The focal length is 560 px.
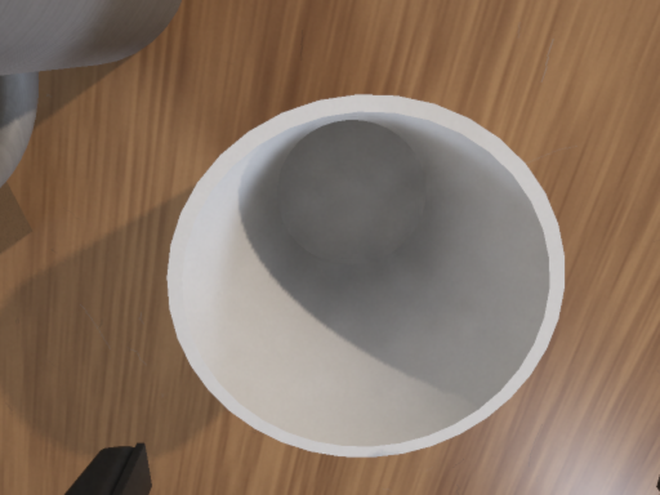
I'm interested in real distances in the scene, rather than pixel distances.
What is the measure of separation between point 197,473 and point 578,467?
0.160m

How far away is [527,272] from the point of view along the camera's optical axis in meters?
0.122

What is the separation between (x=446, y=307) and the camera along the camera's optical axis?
15.5 centimetres

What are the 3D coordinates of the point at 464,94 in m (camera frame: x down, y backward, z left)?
(-0.050, -0.182, -0.044)

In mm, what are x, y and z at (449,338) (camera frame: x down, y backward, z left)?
(24, -146, -31)

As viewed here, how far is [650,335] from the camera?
8.39 inches

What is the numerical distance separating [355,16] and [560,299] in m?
0.109

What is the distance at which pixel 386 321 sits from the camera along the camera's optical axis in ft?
0.546

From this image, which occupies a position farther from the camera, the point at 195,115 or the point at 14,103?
the point at 195,115

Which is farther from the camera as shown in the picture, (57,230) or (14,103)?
(57,230)

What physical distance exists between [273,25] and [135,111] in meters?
0.053

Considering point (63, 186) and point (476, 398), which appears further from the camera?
point (63, 186)

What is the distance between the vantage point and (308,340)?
0.156 m

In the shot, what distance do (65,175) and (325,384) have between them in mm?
118

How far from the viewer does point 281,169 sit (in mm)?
187

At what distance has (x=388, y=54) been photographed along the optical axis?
0.583 ft

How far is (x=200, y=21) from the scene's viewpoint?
17.4 centimetres
